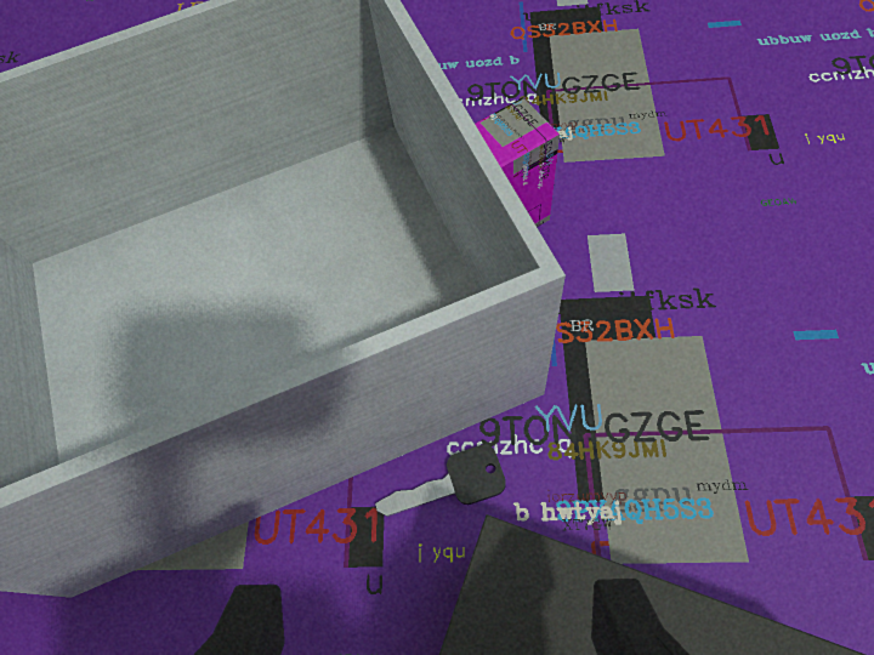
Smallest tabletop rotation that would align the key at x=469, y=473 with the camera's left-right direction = 17 degrees
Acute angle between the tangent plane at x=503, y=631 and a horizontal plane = 0 degrees
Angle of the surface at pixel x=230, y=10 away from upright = 1 degree
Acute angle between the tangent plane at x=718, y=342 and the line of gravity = 90 degrees
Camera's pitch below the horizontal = 64 degrees
